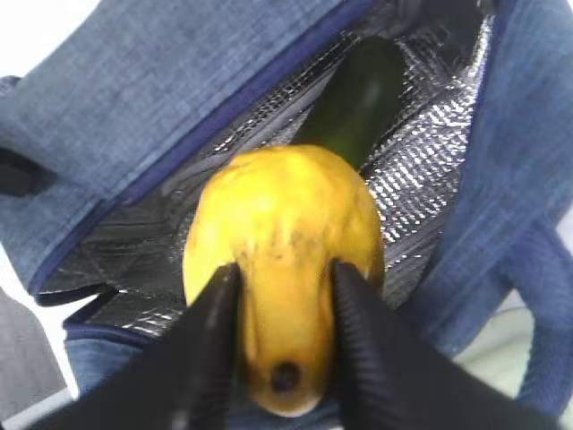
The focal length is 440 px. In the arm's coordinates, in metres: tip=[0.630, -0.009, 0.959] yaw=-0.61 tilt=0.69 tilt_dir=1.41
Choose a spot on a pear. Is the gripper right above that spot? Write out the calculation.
Pear: at (282, 260)
Where the gripper would land: (284, 290)
Gap right in the picture ≈ 0.005 m
Gap up in the picture ≈ 0.007 m
Picture right, in the arm's axes = (cos(yaw), sin(yaw)) = (cos(-0.61), sin(-0.61)) = (0.820, -0.573)
Picture up, in the arm's axes = (-sin(yaw), cos(yaw)) = (0.573, 0.820)
Move = gap right · picture right + gap up · picture up = 0.005 · (0.820, -0.573) + 0.007 · (0.573, 0.820) = (0.008, 0.003) m
New position = tip + move = (0.630, -0.009) + (0.008, 0.003) = (0.638, -0.006) m
Distance to move = √(0.008² + 0.003²) = 0.009 m
Lined up (within 0.02 m)? 0.009 < 0.02, so yes
